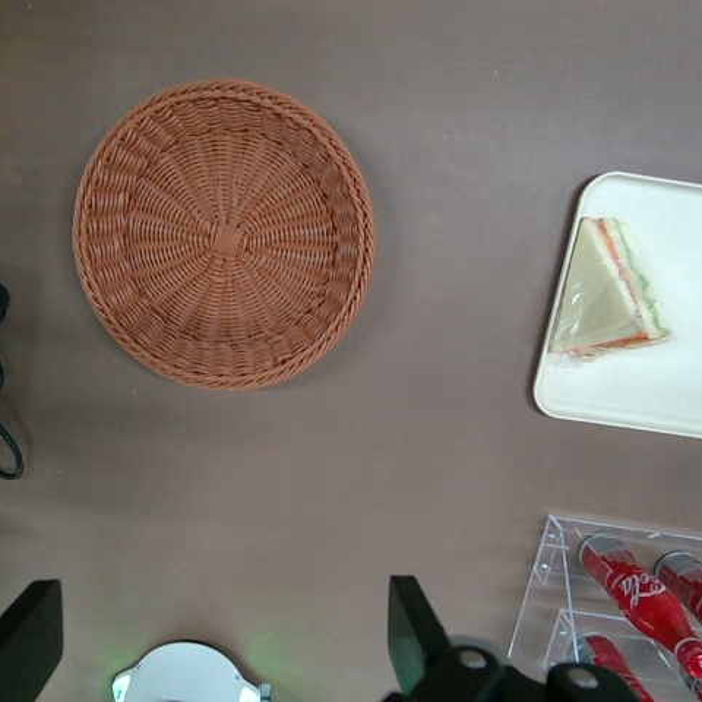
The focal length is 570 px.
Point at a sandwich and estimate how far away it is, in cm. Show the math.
Position in the image: (606, 313)
Opposite edges: (606, 352), (634, 242)
Span in pixels = √((634 − 606)² + (352 − 242)²) = 114 px
Actual span ≈ 12.0 cm
Depth = focal length × actual span / span in pixels = 570 × 12.0 / 114 = 60.0 cm
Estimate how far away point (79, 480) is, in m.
0.670
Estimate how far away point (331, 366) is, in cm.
63.2
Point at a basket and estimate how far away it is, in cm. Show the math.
Position in the image: (223, 237)
Opposite edges: (223, 81), (223, 388)
Span in pixels = 388 − 81 = 307 px
Actual span ≈ 29.2 cm
Depth = focal length × actual span / span in pixels = 570 × 29.2 / 307 = 54.2 cm
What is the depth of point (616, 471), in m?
0.657
